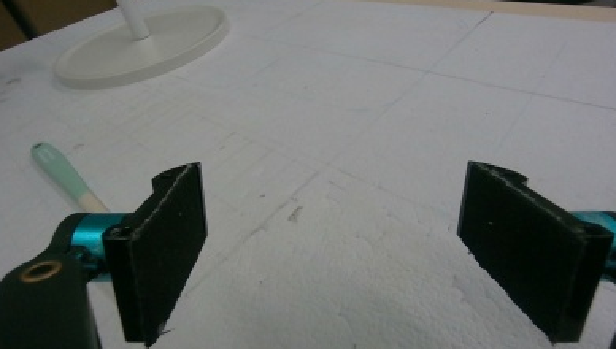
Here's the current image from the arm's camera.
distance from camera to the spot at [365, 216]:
170 millimetres.
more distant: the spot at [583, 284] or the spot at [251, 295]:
The spot at [251, 295].
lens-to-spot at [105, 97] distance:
323 millimetres.
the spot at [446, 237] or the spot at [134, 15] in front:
The spot at [446, 237].
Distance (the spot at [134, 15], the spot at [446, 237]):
409 millimetres.
